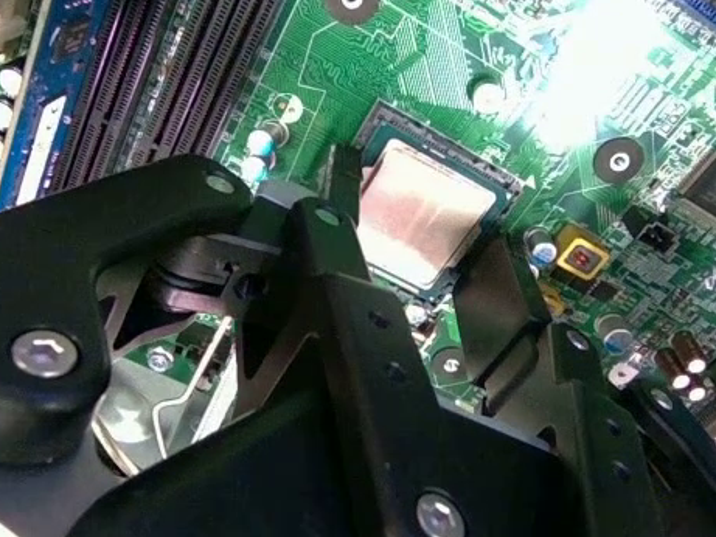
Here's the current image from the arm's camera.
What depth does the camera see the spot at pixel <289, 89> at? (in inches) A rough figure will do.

6 inches

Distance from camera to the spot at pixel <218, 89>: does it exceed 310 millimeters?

no

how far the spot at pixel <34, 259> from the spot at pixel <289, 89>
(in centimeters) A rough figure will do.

8 centimeters

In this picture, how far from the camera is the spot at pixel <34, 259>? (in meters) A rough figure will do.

0.08 meters

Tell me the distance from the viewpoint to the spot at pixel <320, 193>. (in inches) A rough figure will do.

5 inches

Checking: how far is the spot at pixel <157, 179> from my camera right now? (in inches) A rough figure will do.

4 inches

